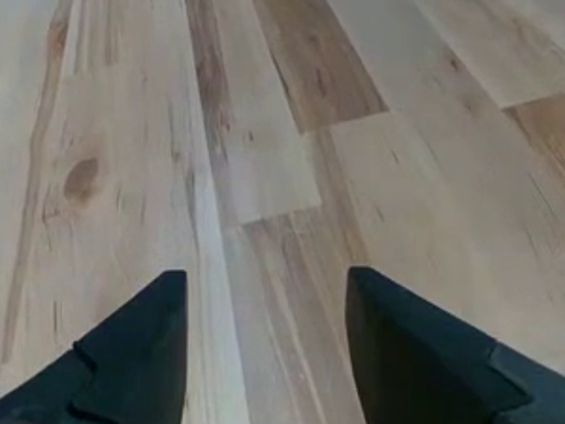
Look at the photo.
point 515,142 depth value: 269 mm
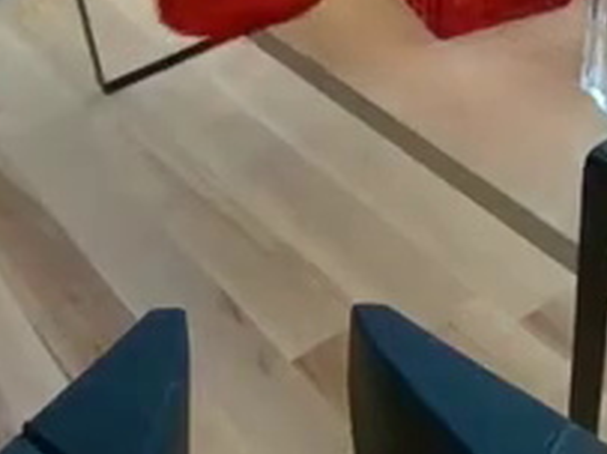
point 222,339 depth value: 457 mm
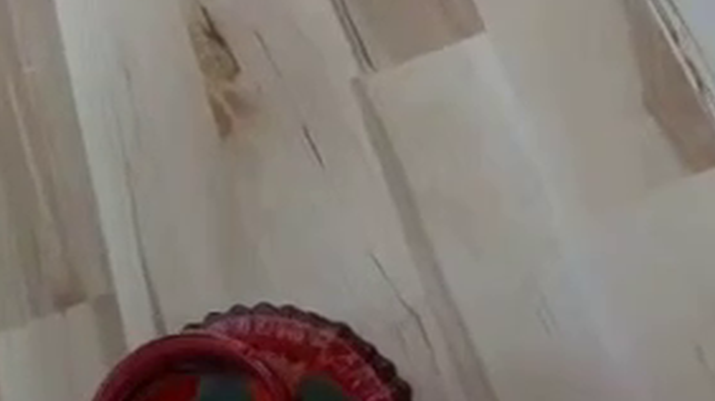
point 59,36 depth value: 286 mm
